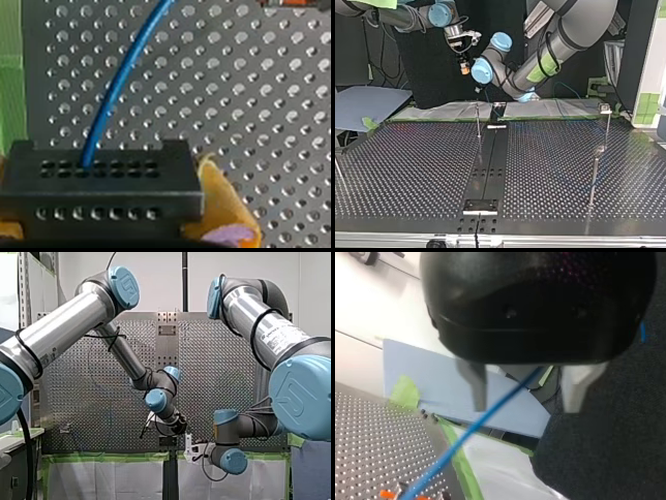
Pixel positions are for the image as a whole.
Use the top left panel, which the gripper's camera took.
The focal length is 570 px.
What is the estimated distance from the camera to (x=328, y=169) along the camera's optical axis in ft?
1.521

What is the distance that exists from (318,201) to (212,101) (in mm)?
115

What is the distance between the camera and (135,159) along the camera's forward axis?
0.125 metres

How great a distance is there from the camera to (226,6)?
43.4 centimetres

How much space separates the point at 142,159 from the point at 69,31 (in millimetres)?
341

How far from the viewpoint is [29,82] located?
46.2 centimetres

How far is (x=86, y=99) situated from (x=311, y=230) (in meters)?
0.208

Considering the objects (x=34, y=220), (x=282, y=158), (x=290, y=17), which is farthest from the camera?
(x=282, y=158)

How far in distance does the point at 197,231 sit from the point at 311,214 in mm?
382

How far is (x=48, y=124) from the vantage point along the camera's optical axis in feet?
1.545

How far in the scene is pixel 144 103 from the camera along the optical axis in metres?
0.460

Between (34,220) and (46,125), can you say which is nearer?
(34,220)

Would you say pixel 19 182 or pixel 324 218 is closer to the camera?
pixel 19 182

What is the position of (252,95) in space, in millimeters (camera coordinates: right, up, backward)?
(66, 22, -452)

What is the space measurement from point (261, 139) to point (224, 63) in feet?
0.224

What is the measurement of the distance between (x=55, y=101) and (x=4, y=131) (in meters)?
0.054

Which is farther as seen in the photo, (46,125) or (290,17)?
(46,125)

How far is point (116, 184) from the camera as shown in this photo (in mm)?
116

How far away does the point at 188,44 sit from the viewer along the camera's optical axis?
44.4cm

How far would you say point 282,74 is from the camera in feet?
1.475

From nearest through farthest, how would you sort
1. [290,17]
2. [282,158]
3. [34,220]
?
[34,220] < [290,17] < [282,158]

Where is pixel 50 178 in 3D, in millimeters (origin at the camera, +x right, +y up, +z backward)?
(-24, -11, -117)

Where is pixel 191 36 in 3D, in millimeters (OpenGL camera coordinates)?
(20, 67, -445)
